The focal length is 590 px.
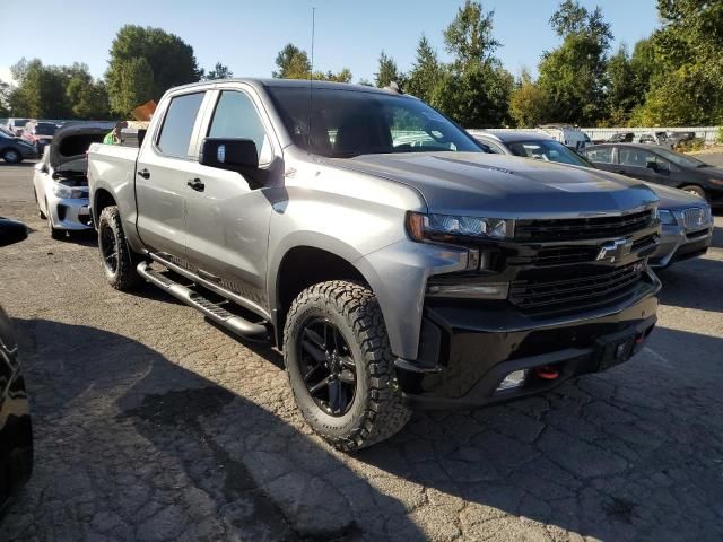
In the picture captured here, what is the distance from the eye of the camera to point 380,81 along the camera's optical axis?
5281 centimetres

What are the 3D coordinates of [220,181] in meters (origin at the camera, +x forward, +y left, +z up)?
(3.68, 0.87, 0.56)

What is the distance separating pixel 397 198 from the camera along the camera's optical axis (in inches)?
101

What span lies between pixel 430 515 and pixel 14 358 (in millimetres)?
1812

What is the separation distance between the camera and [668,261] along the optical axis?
621 cm

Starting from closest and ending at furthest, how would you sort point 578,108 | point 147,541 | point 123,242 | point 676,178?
point 147,541 → point 123,242 → point 676,178 → point 578,108

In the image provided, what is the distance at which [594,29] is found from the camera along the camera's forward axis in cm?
6675

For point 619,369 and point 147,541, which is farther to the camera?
point 619,369

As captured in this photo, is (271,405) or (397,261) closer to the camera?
(397,261)

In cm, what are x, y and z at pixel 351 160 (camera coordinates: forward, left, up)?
(314, 5, 58)

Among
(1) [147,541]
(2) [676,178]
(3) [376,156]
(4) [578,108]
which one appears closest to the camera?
(1) [147,541]

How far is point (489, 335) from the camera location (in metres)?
2.39

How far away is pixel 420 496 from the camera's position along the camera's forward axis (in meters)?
2.70

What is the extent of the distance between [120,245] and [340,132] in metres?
2.87

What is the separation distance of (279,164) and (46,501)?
196 cm

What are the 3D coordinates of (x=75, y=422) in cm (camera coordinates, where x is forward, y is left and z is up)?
(326, 158, -84)

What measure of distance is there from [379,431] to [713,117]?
163 feet

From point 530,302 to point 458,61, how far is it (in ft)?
206

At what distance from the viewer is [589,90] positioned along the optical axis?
58125mm

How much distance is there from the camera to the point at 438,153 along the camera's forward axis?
360 cm

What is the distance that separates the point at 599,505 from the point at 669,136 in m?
38.5

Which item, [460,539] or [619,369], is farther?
[619,369]

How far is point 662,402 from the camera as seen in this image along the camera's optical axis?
3.67 m
